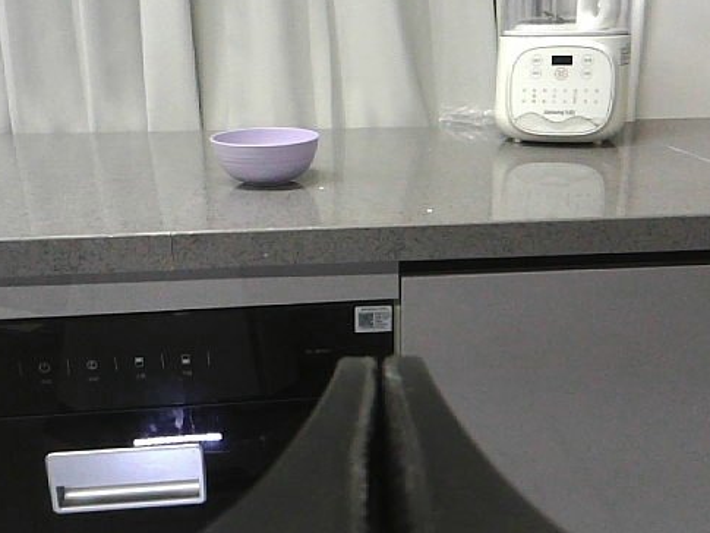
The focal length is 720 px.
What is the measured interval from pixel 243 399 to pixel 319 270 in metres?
0.171

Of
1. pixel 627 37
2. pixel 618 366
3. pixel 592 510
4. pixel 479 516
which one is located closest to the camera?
pixel 479 516

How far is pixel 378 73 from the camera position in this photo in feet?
4.297

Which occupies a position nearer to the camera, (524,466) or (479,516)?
(479,516)

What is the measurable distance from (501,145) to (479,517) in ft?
3.614

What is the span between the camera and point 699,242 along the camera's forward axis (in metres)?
0.751

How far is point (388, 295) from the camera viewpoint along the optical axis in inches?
30.41

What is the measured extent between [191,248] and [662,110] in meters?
1.009

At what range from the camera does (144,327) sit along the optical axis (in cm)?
76.7

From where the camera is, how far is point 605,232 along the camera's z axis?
74.2 cm

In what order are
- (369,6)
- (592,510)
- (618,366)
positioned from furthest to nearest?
(369,6) > (592,510) > (618,366)

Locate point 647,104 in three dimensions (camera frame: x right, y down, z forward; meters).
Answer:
(0.550, -0.304, 1.345)

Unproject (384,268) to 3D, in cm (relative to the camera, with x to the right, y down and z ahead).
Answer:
(3.0, 0.2, 75.7)

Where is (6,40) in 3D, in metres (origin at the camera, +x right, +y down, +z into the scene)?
(-0.587, -0.383, 1.244)

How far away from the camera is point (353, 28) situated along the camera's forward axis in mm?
1288

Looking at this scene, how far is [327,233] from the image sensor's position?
727mm

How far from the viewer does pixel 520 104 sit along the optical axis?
3.571ft

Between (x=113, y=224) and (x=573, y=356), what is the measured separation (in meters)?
0.507

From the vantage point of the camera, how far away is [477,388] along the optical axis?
813mm

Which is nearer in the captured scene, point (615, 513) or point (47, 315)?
point (47, 315)

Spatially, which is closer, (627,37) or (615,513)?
(615,513)

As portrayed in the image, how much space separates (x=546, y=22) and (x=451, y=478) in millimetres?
1155

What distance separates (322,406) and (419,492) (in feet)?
0.078
